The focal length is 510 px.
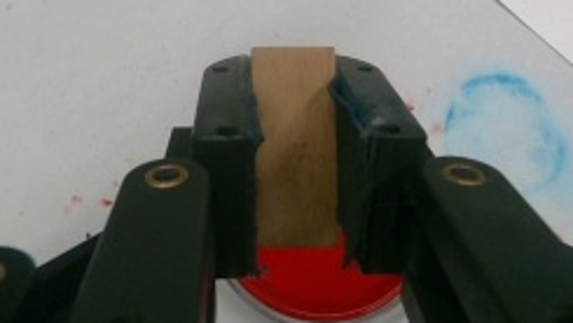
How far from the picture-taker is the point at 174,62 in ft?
0.672

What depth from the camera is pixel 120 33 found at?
20.8cm

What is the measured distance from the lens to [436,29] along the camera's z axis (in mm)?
208

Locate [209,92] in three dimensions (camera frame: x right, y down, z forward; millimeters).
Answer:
(-15, -13, 94)

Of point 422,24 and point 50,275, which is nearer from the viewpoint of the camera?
point 50,275

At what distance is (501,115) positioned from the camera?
0.199 m

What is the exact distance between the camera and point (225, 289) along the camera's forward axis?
18.2cm

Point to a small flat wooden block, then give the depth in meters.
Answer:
(295,143), 0.100 meters

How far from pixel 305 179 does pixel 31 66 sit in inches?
6.17

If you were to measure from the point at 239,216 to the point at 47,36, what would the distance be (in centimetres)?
16.7

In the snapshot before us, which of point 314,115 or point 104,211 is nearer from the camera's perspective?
point 314,115

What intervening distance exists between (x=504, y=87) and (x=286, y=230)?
13.8 cm

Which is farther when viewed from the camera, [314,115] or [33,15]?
[33,15]

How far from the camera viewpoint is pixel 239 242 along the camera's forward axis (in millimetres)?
86

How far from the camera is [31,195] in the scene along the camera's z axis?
0.191 m

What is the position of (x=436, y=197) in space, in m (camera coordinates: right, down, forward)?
(0.022, 0.005, 0.075)

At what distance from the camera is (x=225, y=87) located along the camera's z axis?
0.096 meters
